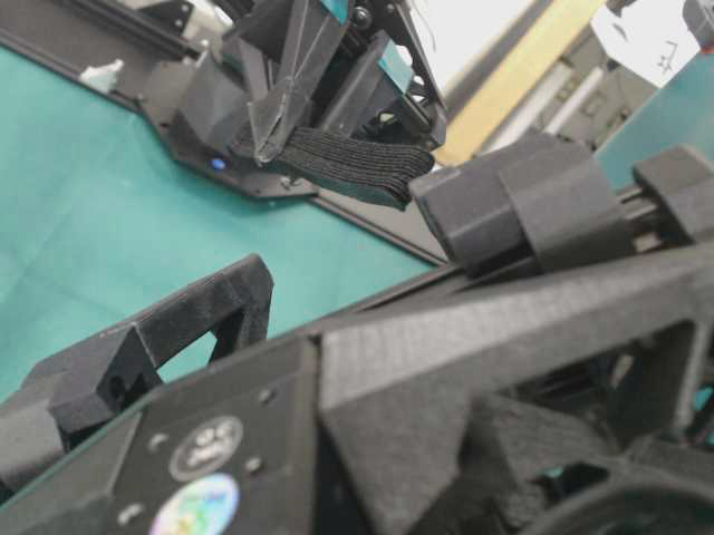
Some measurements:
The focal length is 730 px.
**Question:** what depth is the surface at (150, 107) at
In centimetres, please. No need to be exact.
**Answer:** 67 centimetres

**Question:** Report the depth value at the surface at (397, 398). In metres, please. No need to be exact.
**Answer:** 0.09 metres

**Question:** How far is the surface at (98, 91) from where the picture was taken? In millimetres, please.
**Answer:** 654 millimetres

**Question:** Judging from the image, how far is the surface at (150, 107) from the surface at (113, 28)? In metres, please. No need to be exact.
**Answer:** 0.13 metres

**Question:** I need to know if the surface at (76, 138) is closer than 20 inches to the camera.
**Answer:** no

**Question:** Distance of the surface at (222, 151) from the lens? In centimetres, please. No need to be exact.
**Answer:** 68 centimetres

